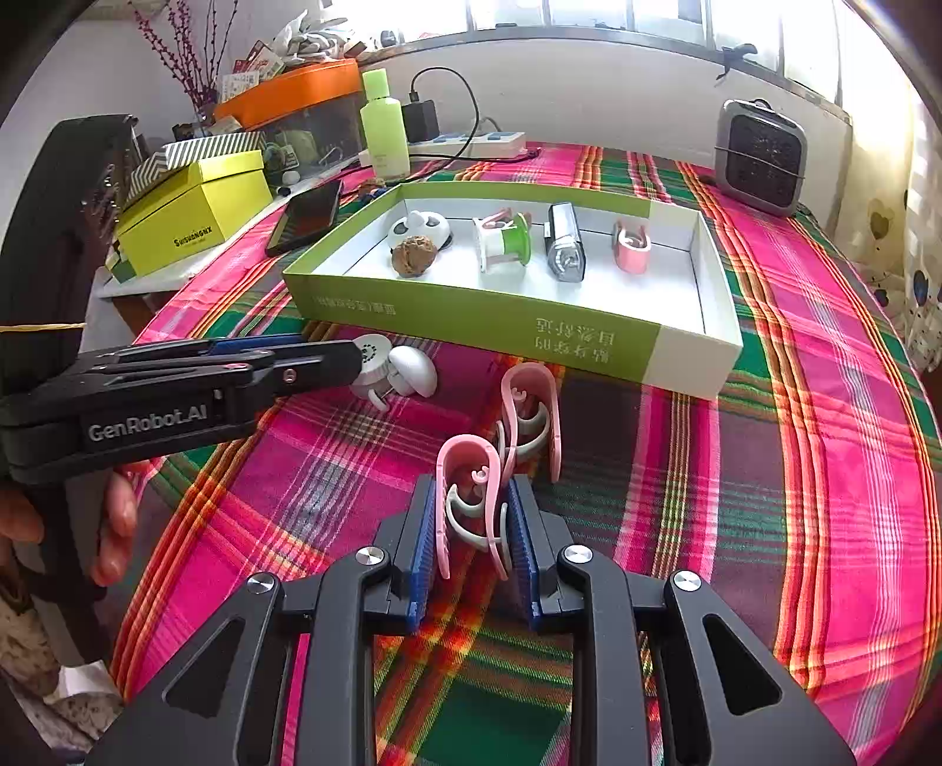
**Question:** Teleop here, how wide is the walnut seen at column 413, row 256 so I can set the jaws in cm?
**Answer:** 2.9

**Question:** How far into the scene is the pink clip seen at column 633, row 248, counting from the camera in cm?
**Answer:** 19.0

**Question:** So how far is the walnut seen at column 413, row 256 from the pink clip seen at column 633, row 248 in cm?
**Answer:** 13.5

